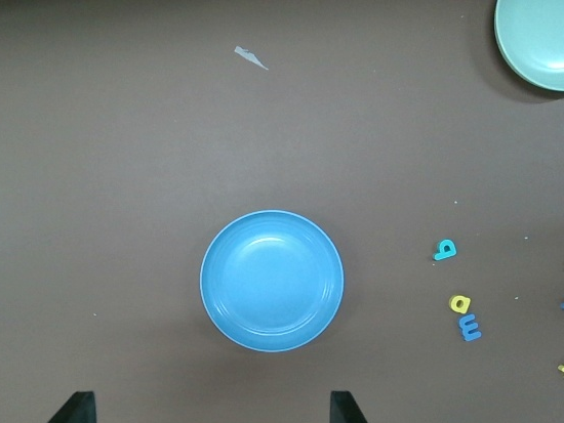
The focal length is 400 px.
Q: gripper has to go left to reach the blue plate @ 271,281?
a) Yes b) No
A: b)
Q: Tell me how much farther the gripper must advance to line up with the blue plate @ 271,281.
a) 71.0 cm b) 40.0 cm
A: b)
